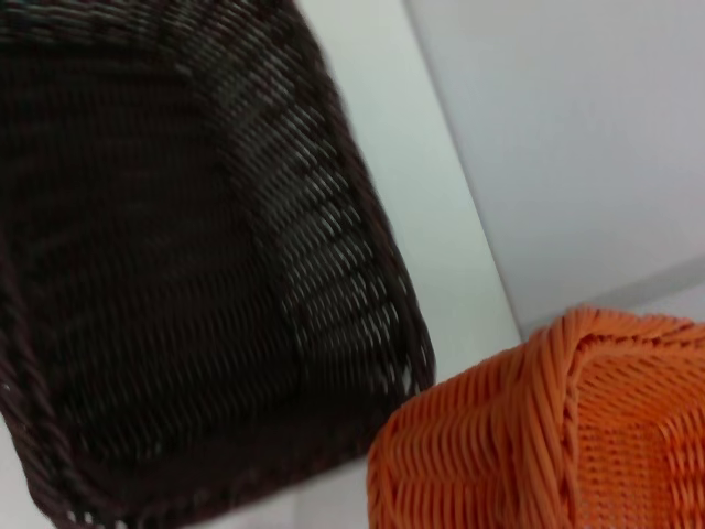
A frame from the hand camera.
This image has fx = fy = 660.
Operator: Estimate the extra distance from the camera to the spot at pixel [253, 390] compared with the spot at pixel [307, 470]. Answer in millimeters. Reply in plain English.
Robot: About 97mm further away.
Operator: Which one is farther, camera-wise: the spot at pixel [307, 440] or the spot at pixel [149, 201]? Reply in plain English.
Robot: The spot at pixel [149, 201] is deeper.
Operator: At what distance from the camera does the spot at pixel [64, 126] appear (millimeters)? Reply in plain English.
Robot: It's 378mm away.
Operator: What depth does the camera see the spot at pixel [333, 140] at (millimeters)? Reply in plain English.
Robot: Estimated at 389mm.
